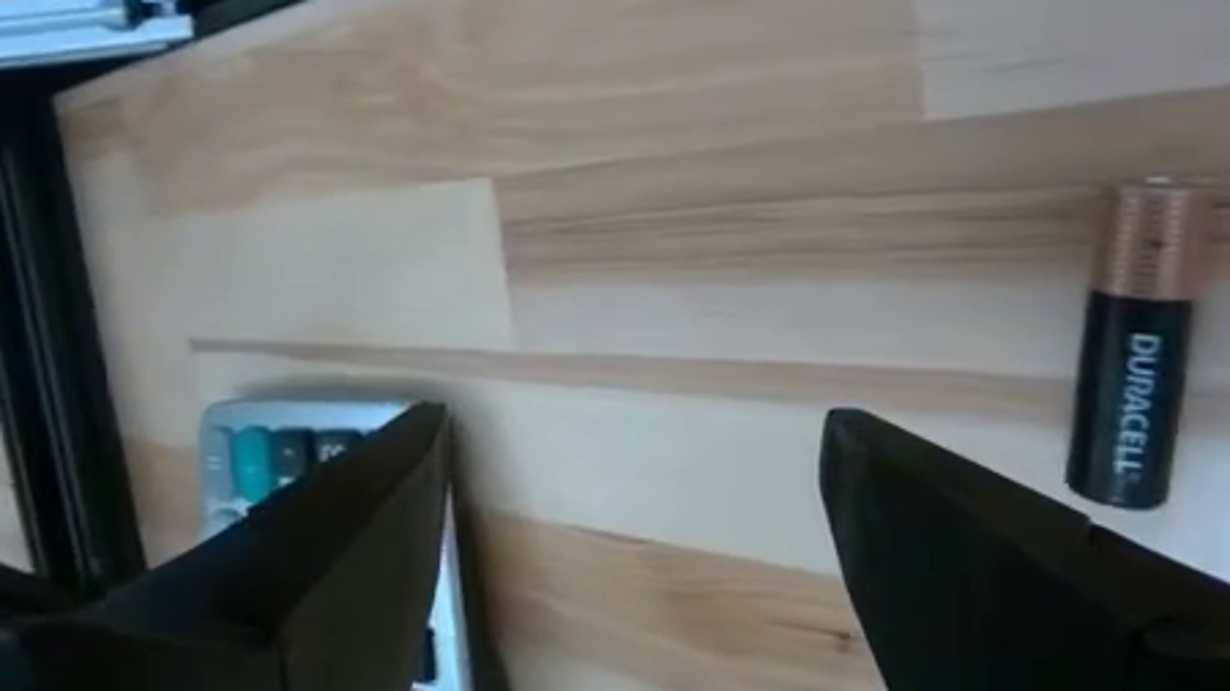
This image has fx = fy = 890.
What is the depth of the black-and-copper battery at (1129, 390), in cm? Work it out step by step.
True size ≈ 4.7 cm
Endpoints: (1112, 503), (1161, 181)
Apparent size = √((1161 − 1112)² + (503 − 181)²) = 326 px
Distance from the camera = focal length × true size ÷ apparent size = 890 × 4.7 ÷ 326 = 12.8 cm
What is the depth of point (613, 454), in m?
0.202
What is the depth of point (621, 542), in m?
0.206
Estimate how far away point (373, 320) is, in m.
0.249
